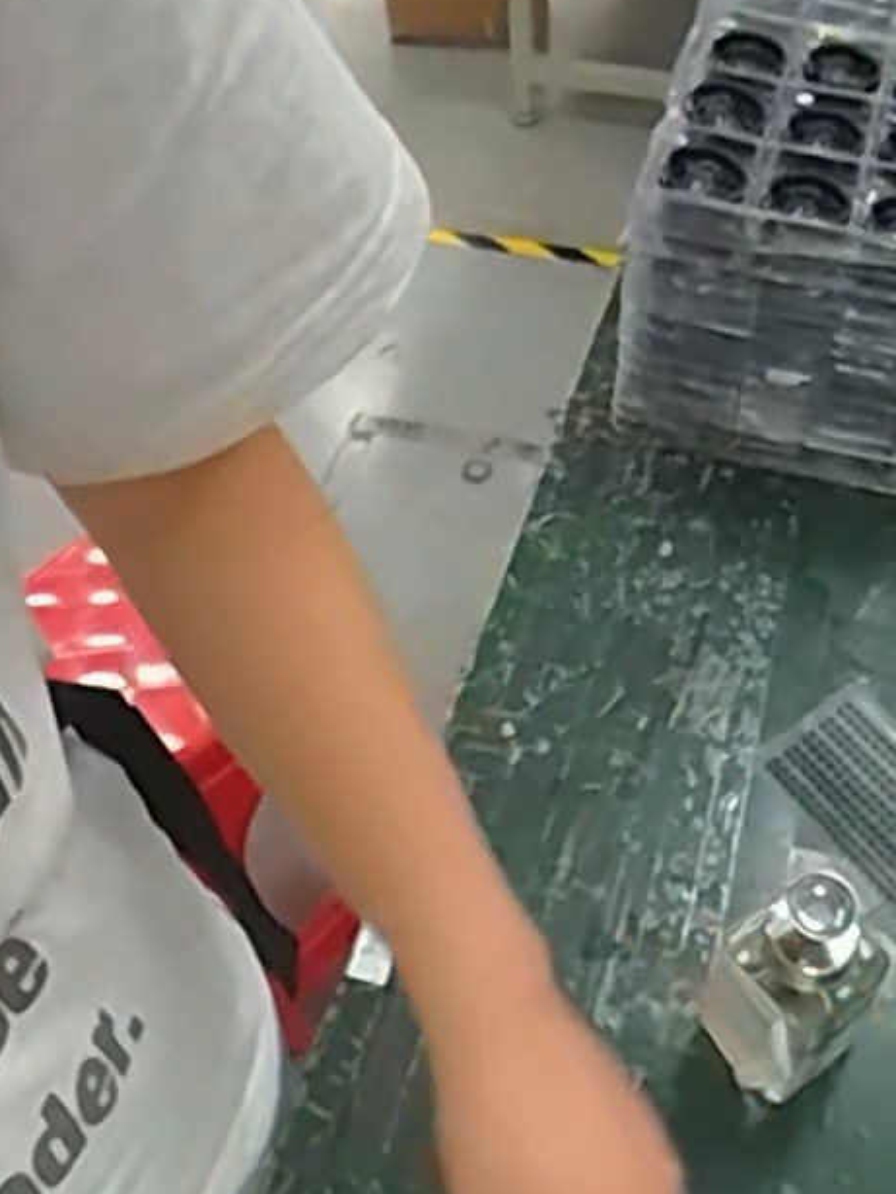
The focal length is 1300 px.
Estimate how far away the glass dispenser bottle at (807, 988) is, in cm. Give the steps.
Edge pixels: (709, 1040), (863, 906)
Real span ≈ 8.4 cm
Span in pixels = √((863 - 709)² + (1040 - 906)²) = 204 px
Depth = focal length × real span / span in pixels = 1300 × 8.4 / 204 = 53.5 cm
